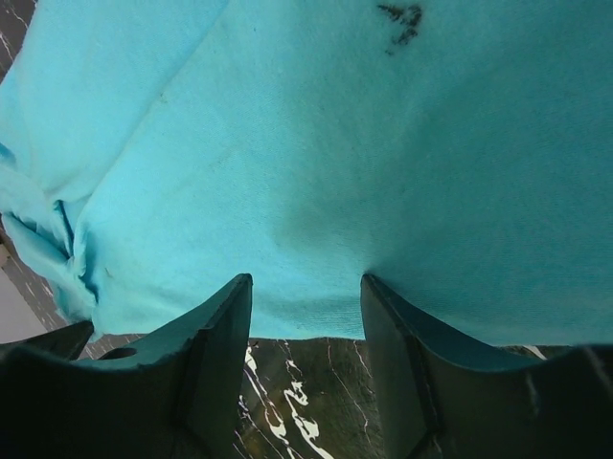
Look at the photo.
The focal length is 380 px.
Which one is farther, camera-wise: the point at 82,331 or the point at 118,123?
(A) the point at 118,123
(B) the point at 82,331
(B) the point at 82,331
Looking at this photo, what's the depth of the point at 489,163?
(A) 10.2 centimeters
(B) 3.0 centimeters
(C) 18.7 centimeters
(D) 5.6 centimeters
(A) 10.2 centimeters
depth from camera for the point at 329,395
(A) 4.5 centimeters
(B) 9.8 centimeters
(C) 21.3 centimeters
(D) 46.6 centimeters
(C) 21.3 centimeters
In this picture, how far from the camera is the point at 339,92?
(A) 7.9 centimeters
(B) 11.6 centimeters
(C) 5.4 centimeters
(B) 11.6 centimeters
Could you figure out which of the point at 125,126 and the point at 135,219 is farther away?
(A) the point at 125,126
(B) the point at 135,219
(B) the point at 135,219
